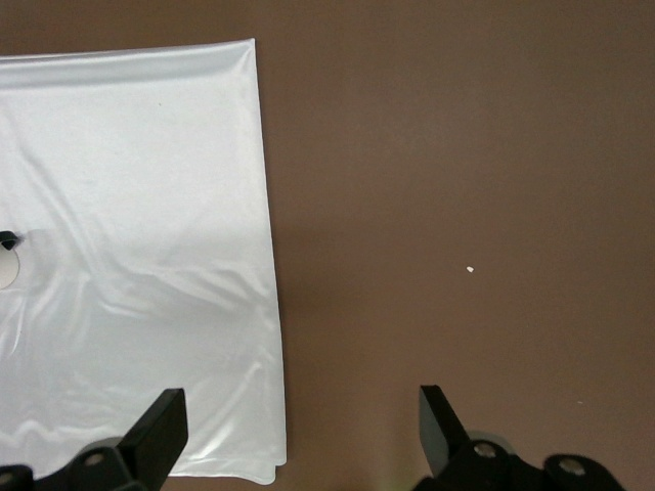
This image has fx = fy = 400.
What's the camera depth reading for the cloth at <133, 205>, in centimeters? Around 60.9 centimeters
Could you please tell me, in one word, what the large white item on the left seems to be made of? Fabric
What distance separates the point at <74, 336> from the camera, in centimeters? Around 65.1 centimeters
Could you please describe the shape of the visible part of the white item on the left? The visible part is roughly rectangular, with a fairly straight top and right edge.
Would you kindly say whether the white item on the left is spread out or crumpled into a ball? Spread out, slightly wrinkled
